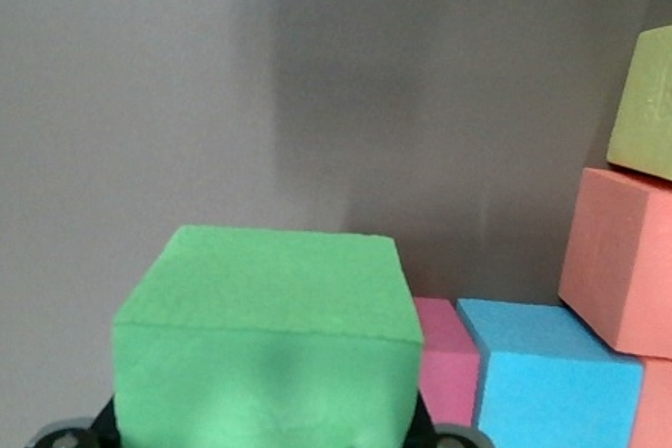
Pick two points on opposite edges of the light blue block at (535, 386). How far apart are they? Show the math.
Real size ≈ 6.1 cm
Edge pixels: (478, 383), (638, 393)
Size in pixels = √((638 − 478)² + (393 − 383)²) = 160 px
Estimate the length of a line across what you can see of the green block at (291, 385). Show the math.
Real size ≈ 5.8 cm
Edge pixels: (116, 385), (415, 385)
Size in pixels = 415 − 116 = 299 px
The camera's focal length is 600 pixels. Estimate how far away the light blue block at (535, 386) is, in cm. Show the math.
Distance = focal length × real size / size in pixels = 600 × 6.1 / 160 = 22.9 cm
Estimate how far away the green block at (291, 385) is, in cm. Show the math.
Distance = focal length × real size / size in pixels = 600 × 5.8 / 299 = 11.6 cm
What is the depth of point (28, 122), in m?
0.269
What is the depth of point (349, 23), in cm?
26.0
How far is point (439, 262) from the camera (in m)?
0.277
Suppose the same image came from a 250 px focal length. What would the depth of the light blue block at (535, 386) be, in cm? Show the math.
Distance = focal length × real size / size in pixels = 250 × 6.1 / 160 = 9.5 cm
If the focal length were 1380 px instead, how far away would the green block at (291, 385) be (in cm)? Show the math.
Distance = focal length × real size / size in pixels = 1380 × 5.8 / 299 = 26.8 cm
